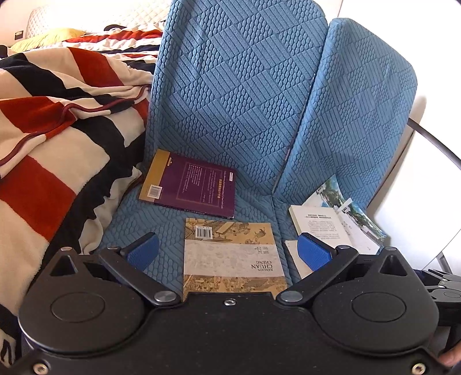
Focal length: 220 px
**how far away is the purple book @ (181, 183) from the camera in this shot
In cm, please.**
49 cm

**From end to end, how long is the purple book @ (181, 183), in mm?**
213 mm

